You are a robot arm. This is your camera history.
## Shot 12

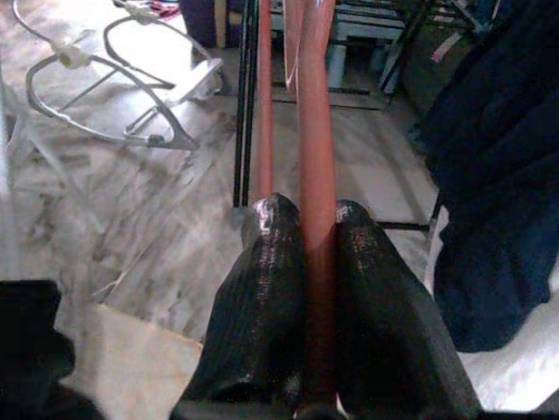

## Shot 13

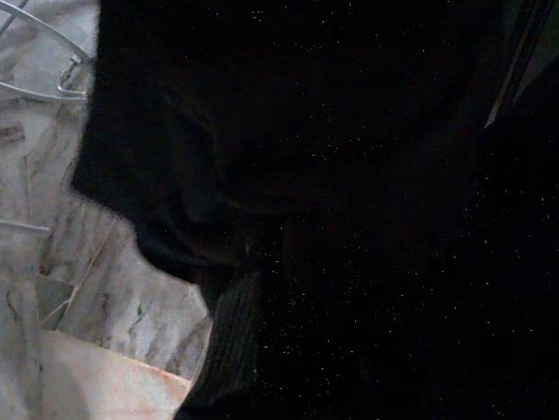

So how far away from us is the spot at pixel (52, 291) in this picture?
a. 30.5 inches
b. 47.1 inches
a
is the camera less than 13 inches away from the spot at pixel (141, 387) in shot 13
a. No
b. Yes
a
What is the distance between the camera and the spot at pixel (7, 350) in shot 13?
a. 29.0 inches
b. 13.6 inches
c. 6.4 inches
a
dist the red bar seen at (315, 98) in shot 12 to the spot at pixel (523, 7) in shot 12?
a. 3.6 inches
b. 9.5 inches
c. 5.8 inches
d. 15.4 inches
d
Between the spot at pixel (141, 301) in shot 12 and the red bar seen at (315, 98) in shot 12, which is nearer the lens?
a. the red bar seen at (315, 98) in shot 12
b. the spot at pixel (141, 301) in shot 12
a
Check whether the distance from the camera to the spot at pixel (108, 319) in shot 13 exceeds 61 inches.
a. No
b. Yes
a
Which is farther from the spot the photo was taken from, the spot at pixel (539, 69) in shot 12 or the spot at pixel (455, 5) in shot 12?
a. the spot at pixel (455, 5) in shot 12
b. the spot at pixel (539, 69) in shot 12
a
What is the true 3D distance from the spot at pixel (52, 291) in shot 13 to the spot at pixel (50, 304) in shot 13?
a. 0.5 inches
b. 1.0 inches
b
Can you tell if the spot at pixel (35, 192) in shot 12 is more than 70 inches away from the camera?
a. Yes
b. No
b
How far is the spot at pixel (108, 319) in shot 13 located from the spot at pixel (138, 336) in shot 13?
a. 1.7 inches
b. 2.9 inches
b
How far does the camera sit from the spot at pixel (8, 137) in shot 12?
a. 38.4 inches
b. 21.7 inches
b
